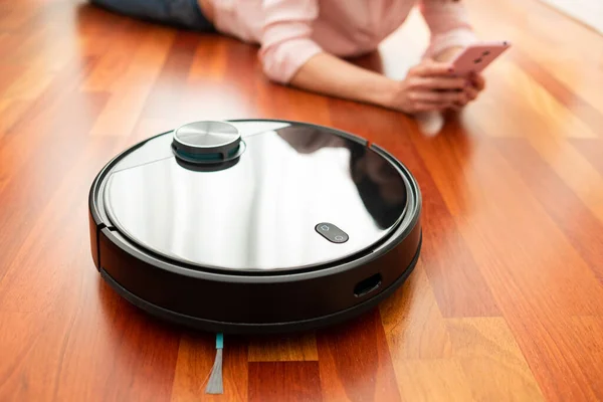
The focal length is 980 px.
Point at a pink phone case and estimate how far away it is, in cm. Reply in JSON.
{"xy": [478, 56], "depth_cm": 149.1}
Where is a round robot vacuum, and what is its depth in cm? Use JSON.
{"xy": [255, 225], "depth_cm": 106.2}
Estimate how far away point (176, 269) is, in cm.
100.2
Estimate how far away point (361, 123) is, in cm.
156.3
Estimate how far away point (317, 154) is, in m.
1.201
